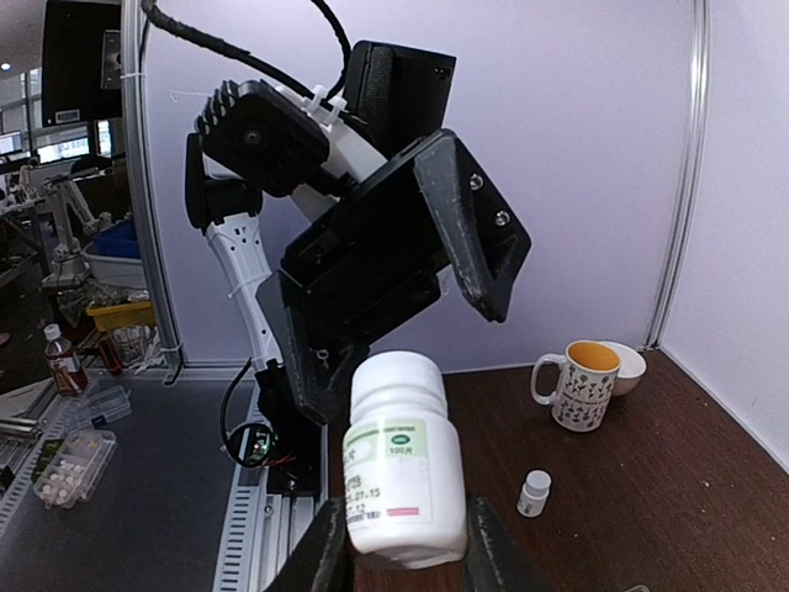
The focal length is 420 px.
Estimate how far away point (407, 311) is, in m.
0.216
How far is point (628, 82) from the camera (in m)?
0.625
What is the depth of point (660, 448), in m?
0.533
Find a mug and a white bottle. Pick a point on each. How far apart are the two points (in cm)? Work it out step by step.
Mug: pixel (576, 381), depth ≈ 55.4 cm
White bottle: pixel (404, 470), depth ≈ 8.2 cm
Offset across the image ≈ 26.6 cm
Depth offset = 55.4 − 8.2 = 47.2 cm
Total distance = √(offset across the image² + depth offset²) = √(26.6² + 47.2²) = 54.2 cm
